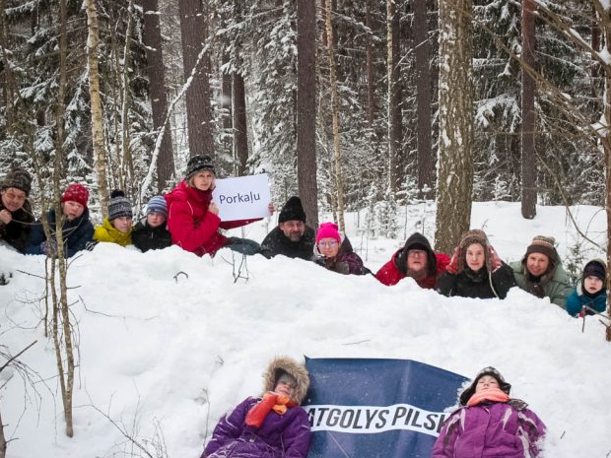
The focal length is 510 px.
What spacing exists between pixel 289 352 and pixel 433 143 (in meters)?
13.6

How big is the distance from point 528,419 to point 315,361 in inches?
66.7

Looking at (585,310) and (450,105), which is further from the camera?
(450,105)

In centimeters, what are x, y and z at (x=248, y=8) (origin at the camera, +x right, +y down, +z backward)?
(-148, -589, -1378)

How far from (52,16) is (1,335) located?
10129 mm

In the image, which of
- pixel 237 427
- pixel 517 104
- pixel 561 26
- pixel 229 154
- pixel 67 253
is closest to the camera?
pixel 561 26

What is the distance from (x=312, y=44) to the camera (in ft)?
31.7

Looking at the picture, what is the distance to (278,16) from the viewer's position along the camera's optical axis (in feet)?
43.5

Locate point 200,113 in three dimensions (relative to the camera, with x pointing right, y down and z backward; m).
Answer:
(-1.78, -1.98, -8.88)

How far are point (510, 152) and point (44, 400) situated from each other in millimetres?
14429

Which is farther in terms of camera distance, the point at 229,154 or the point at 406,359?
the point at 229,154

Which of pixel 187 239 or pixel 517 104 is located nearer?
pixel 187 239

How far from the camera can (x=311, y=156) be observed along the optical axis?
9.85 metres

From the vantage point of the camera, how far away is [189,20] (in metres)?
8.81

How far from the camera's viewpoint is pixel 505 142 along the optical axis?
15280 millimetres

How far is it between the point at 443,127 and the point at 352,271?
2.39 metres

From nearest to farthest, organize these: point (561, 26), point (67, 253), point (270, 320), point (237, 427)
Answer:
point (561, 26) < point (237, 427) < point (270, 320) < point (67, 253)

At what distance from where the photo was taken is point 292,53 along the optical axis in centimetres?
1270

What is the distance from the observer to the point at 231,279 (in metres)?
5.11

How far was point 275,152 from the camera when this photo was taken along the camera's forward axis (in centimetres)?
1489

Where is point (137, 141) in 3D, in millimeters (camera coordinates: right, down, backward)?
(-4068, -2137, -12717)

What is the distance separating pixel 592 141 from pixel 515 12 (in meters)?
11.4

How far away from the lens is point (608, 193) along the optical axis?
11.6 ft
